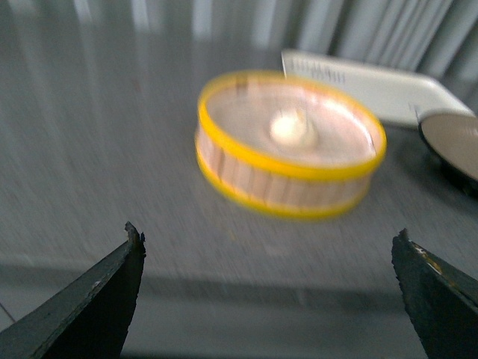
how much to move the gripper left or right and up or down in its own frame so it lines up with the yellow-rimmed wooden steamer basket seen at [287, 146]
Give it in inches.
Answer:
Right: 1.9in, then down: 2.6in
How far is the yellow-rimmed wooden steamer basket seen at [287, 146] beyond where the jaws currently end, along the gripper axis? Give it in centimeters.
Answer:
About 24.3cm
